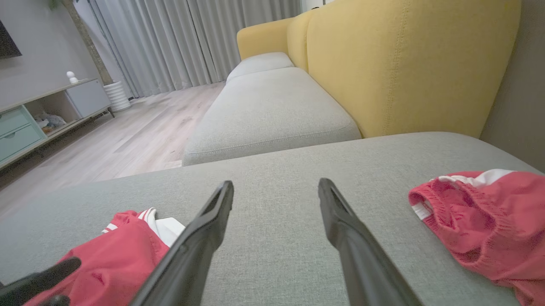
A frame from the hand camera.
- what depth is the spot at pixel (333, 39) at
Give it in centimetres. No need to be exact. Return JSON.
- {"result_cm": 82}
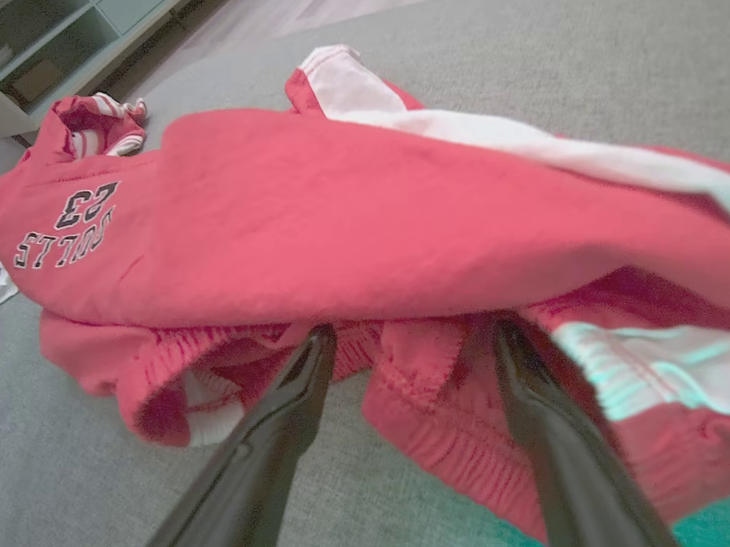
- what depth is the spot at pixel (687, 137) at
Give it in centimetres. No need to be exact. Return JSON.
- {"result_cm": 13}
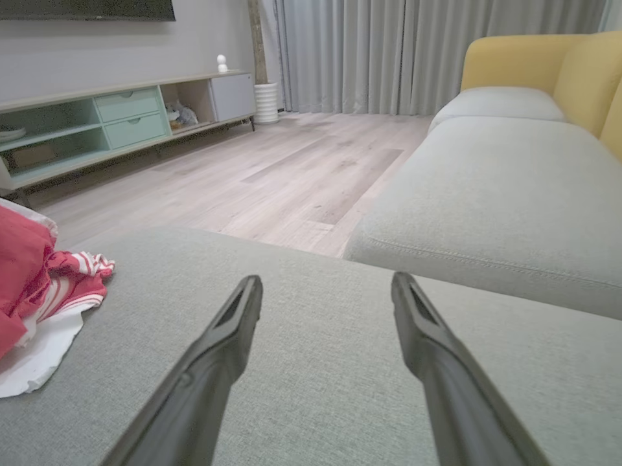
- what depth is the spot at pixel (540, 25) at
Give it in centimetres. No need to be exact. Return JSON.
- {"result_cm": 264}
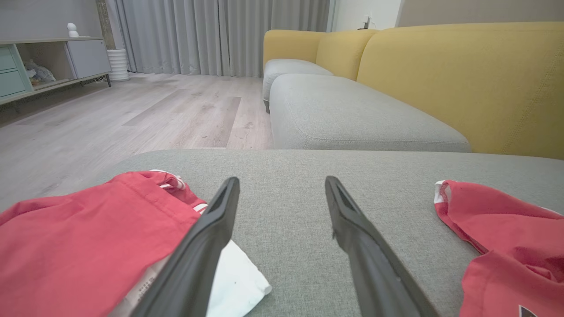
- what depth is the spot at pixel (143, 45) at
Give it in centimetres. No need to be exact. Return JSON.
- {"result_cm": 302}
